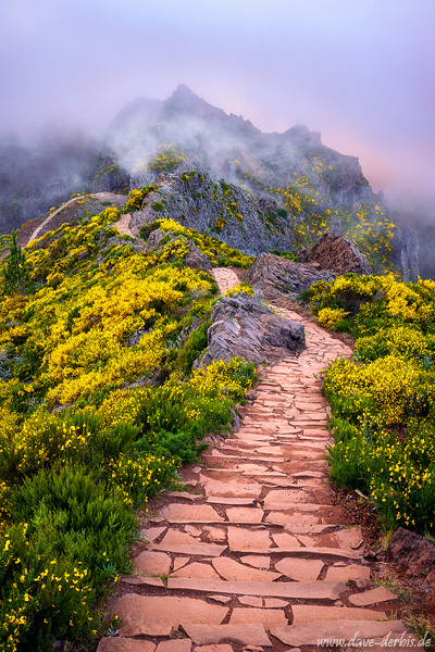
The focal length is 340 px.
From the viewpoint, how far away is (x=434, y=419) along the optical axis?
550 centimetres

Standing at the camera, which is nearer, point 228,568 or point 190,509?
point 228,568

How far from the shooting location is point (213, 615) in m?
2.63

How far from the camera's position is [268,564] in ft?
10.6

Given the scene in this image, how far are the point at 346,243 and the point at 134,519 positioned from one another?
27606 millimetres

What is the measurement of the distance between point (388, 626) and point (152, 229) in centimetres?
3330

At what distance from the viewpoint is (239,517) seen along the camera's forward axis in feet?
13.1

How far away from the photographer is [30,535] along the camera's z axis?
298cm

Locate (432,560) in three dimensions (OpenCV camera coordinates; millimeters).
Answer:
(1844, 2012, 2900)

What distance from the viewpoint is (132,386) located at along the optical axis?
9797 mm

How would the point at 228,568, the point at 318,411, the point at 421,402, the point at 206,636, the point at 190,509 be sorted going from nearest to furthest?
the point at 206,636, the point at 228,568, the point at 190,509, the point at 421,402, the point at 318,411

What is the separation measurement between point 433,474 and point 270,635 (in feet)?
7.31

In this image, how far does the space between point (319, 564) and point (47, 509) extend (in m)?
2.65

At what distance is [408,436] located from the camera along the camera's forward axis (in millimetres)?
4922

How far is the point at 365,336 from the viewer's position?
1248cm

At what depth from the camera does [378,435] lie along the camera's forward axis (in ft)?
17.3

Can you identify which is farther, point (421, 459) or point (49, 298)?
point (49, 298)

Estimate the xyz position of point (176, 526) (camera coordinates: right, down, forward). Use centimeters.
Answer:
(-45, 224, 377)

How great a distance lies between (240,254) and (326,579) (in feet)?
120

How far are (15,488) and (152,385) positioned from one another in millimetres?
6225

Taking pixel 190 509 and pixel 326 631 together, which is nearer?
pixel 326 631

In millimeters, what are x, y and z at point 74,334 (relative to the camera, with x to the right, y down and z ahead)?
(-6885, 393, 16266)

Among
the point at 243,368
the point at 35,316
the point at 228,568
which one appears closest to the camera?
the point at 228,568
